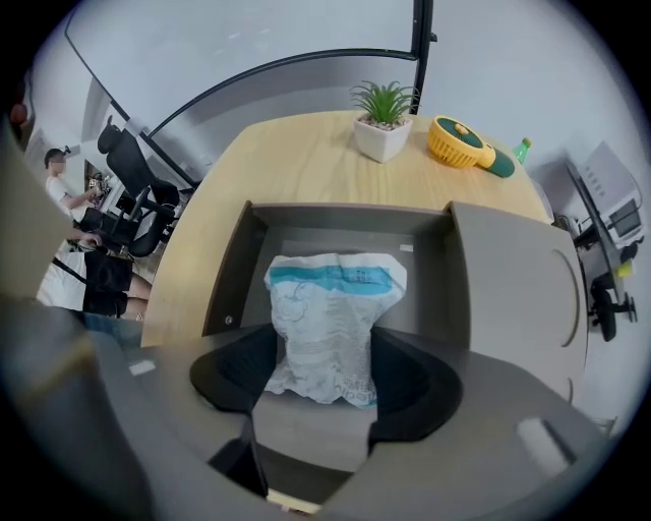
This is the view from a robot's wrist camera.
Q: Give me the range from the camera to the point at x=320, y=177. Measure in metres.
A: Maybe 0.172 metres.
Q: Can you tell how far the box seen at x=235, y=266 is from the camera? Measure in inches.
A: That's 4.6 inches.
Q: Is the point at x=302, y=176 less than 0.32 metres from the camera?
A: yes
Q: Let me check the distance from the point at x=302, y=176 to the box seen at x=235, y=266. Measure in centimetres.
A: Approximately 13.3 centimetres.
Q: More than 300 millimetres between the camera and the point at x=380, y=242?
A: no
